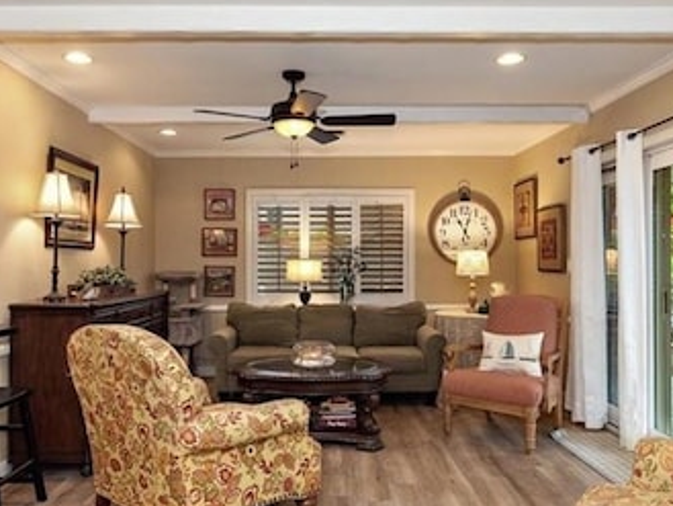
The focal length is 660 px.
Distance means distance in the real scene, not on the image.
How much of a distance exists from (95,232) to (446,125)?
3.07m

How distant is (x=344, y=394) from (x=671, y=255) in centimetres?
235

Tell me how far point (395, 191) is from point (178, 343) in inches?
110

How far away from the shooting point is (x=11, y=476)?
335cm

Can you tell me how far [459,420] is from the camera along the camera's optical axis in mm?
5325

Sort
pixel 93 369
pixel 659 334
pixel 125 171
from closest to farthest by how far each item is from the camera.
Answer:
pixel 93 369 < pixel 659 334 < pixel 125 171

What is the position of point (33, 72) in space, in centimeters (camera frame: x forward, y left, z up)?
(425, 196, 116)

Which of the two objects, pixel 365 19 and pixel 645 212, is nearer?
pixel 365 19

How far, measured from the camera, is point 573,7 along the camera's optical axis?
3274 millimetres

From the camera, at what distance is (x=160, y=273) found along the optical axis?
23.1 feet

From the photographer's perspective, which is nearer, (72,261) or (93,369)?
(93,369)

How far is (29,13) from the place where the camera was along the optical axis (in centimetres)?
323

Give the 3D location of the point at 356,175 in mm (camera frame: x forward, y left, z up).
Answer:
(7225, -220, 845)

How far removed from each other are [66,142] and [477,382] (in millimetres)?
3476

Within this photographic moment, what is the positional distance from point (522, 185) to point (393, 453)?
3.51 metres

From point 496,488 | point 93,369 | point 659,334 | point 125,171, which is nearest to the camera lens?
point 93,369

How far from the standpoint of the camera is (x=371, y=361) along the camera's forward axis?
17.3 ft

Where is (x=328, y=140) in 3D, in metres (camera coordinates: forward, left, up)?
(4.59, 0.06, 0.78)

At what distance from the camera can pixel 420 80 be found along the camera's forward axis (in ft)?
15.0

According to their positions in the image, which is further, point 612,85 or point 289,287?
point 289,287

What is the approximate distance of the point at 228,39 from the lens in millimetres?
3439

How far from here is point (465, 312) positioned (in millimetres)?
6686

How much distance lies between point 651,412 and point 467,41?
2764 millimetres
